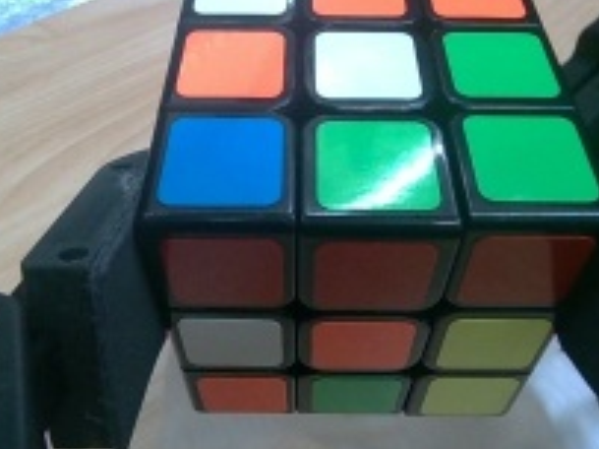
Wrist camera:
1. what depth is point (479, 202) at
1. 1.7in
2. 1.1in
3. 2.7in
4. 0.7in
3
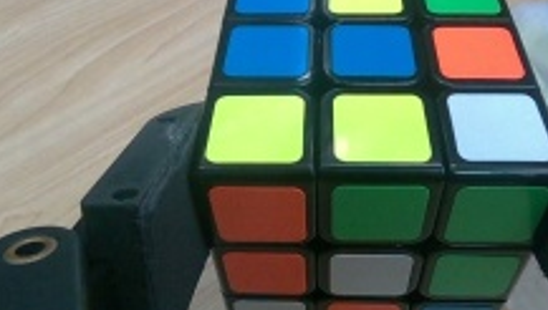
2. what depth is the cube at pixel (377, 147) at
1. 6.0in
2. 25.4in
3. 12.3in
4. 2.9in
4
